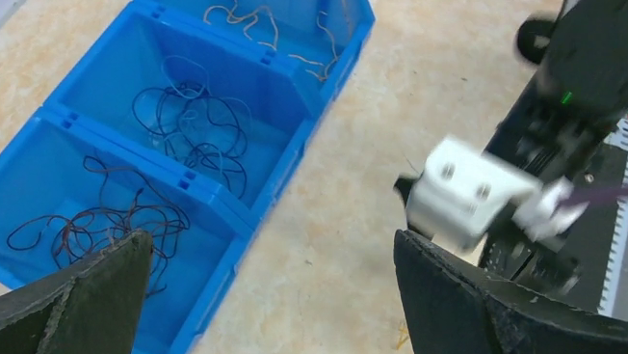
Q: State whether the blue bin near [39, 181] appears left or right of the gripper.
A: left
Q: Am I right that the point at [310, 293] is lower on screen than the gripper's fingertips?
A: yes
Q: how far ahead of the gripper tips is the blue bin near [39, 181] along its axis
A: 19.8 centimeters
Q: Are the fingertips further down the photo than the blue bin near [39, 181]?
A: yes
